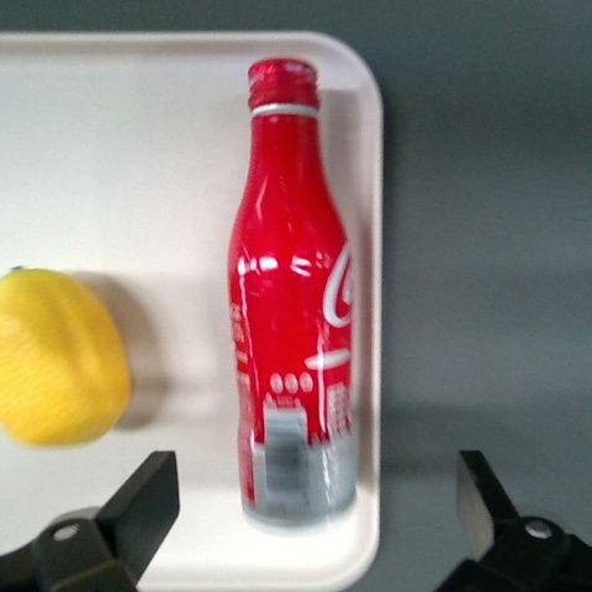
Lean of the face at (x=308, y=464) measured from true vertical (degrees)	76
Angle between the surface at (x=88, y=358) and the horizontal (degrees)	56
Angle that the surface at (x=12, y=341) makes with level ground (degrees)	14
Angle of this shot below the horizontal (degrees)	81
